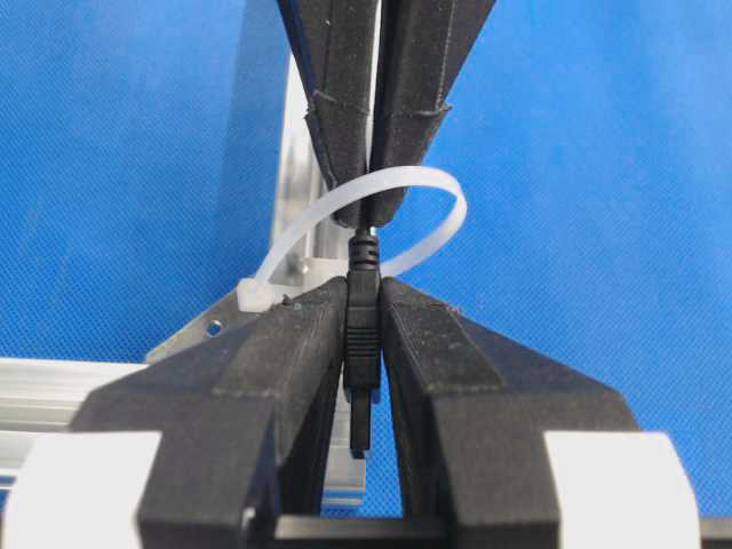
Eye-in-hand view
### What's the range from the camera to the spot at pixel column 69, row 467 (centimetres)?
6.5 cm

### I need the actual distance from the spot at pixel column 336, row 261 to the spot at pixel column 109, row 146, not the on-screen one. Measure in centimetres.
11.0 cm

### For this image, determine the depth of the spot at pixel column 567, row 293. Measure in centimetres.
23.2 cm

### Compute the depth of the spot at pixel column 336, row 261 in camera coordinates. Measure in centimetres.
18.0 cm

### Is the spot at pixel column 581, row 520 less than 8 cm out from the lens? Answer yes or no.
Yes

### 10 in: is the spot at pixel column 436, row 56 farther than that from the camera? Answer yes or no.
No

